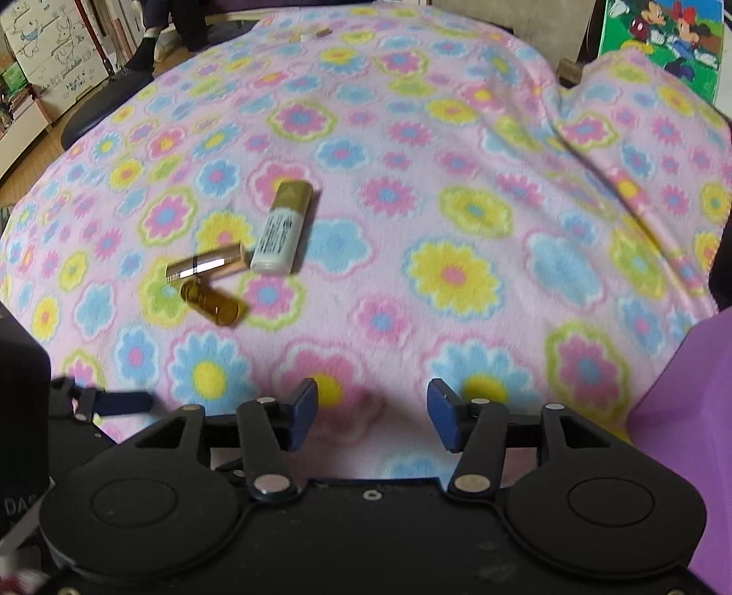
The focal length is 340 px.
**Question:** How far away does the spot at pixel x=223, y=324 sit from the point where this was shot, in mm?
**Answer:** about 220 mm

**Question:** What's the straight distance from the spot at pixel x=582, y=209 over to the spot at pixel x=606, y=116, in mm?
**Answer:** about 170 mm

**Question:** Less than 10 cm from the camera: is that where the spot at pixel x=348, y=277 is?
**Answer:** no

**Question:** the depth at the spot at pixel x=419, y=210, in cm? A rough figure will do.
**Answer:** about 25 cm

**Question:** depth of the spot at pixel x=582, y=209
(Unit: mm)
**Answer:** about 247 mm

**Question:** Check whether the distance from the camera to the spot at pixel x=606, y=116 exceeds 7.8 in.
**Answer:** yes

